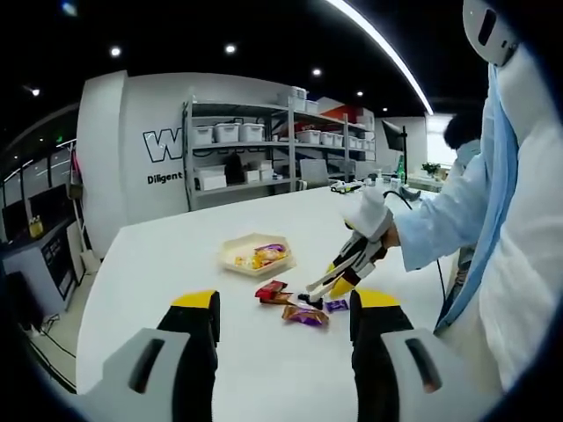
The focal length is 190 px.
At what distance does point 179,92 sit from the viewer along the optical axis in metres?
2.091

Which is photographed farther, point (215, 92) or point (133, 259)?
point (215, 92)

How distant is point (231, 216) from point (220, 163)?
209.3 cm

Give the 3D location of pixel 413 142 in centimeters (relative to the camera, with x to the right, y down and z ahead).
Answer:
(385.6, -204.3, 432.4)

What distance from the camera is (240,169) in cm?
265.5

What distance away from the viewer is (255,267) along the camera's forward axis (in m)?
0.458

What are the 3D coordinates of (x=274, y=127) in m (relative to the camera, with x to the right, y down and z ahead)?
(-0.192, -1.542, 3.173)

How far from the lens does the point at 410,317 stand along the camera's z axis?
255 mm

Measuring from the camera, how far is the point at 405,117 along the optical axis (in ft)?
14.621

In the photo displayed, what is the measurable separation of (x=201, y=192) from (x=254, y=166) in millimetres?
1020

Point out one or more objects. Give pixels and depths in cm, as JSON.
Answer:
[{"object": "tray", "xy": [255, 255], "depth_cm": 50.1}, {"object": "white table", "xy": [158, 265], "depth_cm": 46.0}]

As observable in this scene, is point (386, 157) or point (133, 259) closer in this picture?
point (133, 259)

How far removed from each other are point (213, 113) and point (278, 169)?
59.64 inches

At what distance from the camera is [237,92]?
262.5 cm

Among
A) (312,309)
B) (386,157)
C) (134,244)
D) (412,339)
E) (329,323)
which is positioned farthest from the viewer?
(386,157)

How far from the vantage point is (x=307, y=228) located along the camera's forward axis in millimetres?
755

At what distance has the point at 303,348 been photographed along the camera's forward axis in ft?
0.774

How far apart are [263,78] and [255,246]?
3.417 m
